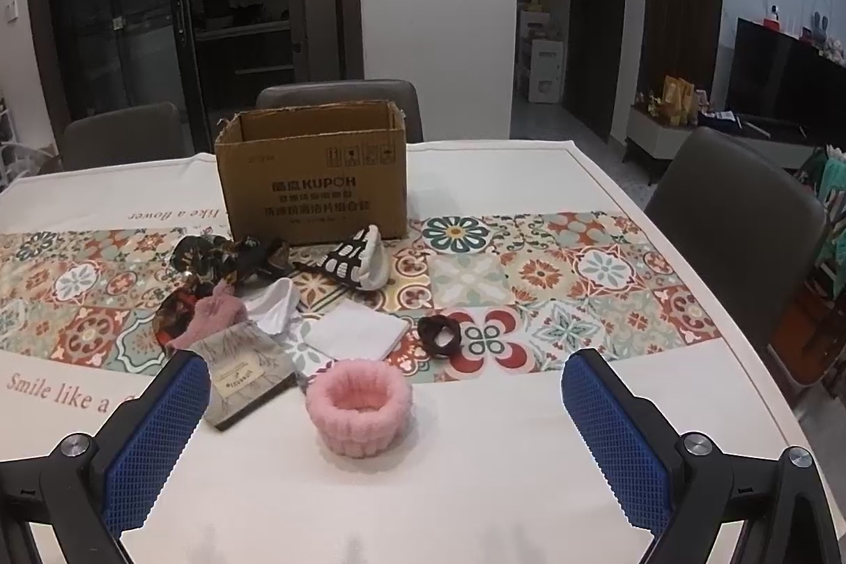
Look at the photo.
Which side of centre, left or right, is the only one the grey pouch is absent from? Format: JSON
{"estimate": "right"}

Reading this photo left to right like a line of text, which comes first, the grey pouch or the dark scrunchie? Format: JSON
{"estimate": "the grey pouch"}

